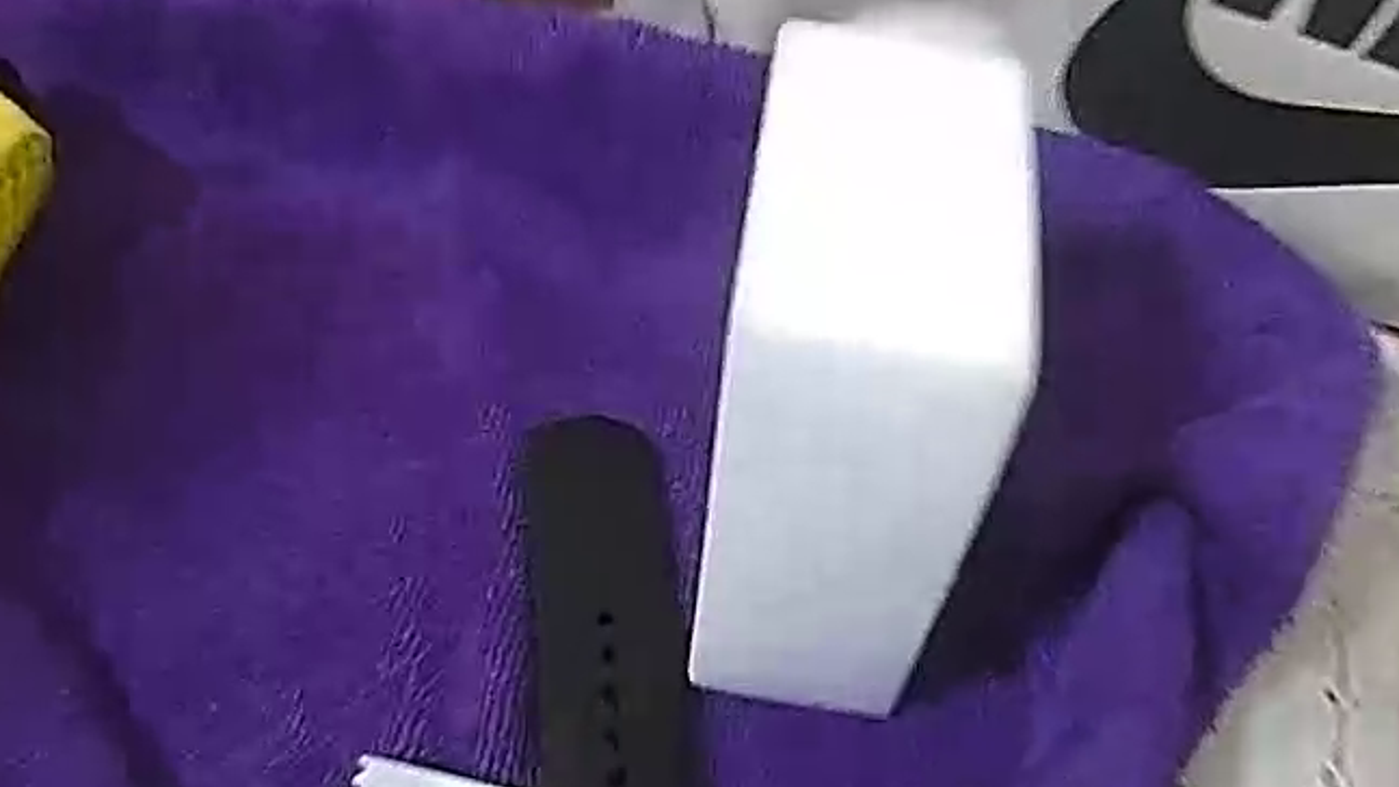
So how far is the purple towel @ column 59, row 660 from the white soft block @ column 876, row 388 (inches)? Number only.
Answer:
5.2
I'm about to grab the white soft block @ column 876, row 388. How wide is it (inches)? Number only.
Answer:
1.2
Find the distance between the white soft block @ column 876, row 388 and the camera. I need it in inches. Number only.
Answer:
5.0
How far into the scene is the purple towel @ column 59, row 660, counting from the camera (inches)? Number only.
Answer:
7.7
